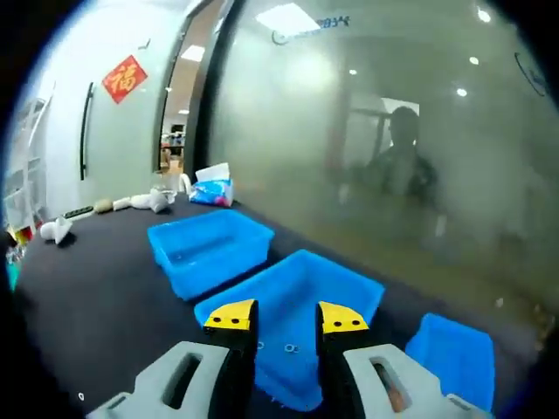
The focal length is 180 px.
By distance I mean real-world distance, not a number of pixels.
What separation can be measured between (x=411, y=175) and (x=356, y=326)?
282mm

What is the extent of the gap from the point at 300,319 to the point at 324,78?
436mm

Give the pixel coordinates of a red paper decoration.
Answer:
[125,77]

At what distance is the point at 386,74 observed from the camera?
23.0cm

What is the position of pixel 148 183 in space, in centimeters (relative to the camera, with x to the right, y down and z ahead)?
(-119.1, -27.1, 124.0)

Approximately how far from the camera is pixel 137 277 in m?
0.187

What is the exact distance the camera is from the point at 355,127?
0.302 meters

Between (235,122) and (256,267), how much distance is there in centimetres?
45.9

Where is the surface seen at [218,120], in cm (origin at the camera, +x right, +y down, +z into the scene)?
(-25.1, -34.3, 57.4)

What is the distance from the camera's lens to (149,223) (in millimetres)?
330

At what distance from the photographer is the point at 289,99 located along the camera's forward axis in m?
0.376

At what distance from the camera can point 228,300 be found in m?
0.149

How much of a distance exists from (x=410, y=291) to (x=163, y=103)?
1820mm

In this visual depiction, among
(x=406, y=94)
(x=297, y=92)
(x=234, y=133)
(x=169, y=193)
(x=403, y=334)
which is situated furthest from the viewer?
(x=234, y=133)

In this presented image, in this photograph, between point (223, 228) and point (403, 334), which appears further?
point (223, 228)

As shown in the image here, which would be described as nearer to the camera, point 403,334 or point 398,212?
point 403,334

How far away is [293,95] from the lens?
368 mm

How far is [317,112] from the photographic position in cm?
34.2
